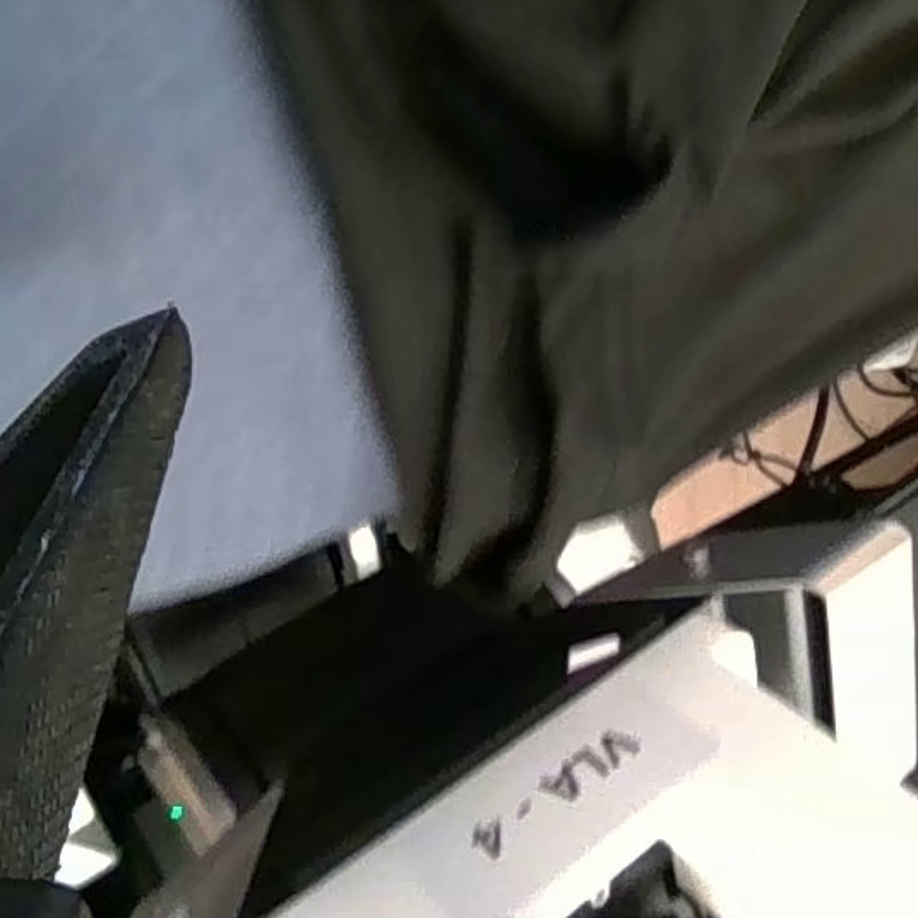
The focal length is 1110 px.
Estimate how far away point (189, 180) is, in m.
0.141
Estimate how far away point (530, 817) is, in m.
0.336
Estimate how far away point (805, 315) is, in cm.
22.7
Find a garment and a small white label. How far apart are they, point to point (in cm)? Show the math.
Garment: at (754, 40), depth ~ 16.3 cm
Small white label: at (579, 776), depth ~ 34.7 cm
Difference across the image ~ 17.0 cm
Depth difference = 34.7 - 16.3 = 18.4 cm
Distance = sqrt(difference across the image**2 + depth difference**2) = sqrt(17.0**2 + 18.4**2) = 25.1 cm
